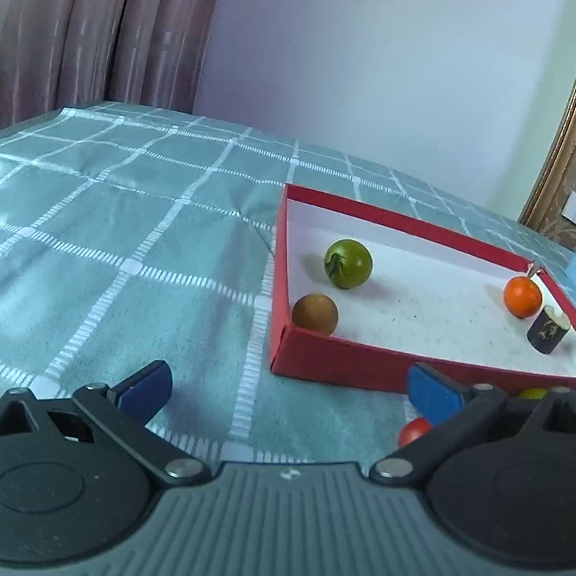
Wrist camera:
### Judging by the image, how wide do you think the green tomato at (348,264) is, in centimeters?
3.5cm

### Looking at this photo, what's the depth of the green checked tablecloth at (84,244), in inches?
That's 8.6in.

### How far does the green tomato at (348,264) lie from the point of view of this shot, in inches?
Close to 9.7in.

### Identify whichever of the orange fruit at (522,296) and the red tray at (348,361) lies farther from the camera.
Farther: the orange fruit

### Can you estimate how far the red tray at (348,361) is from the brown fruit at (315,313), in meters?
Estimated: 0.035m.

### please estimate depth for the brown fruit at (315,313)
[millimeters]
Approximately 195mm.

